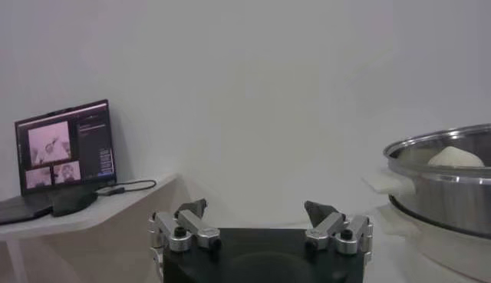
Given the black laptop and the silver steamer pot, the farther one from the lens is the black laptop.
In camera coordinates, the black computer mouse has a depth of 50.1 centimeters.
